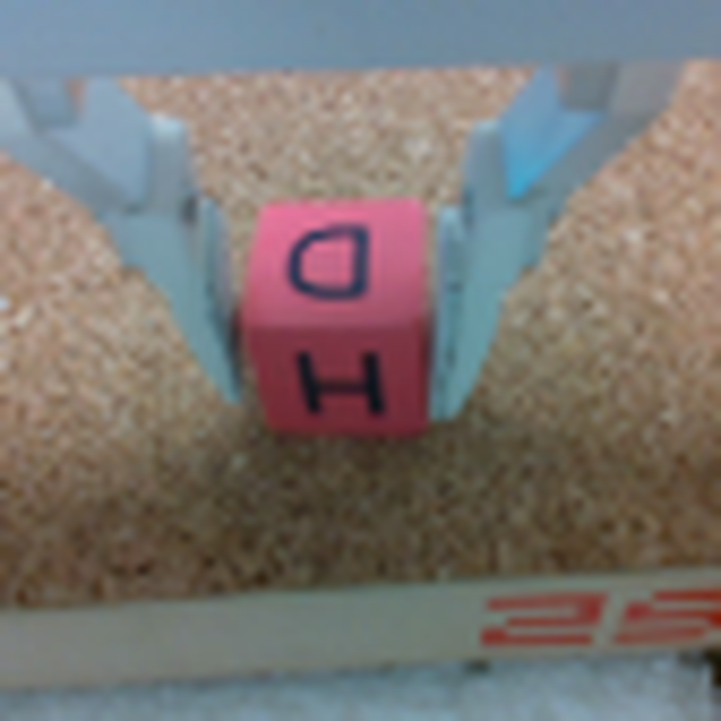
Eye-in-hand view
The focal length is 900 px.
Comparing how far point 296,373 and point 21,253 are from the camera, the nearer is point 296,373.
Going straight from point 296,373 to point 339,227 covers 3 centimeters.
The estimated depth of point 527,648 from the camera is 20 centimeters.
The camera is separated from point 55,690 by 20 centimeters.
The picture puts point 115,648 at a depth of 19 centimeters.
Point 55,690 and point 210,630 sit about 5 centimeters from each other.
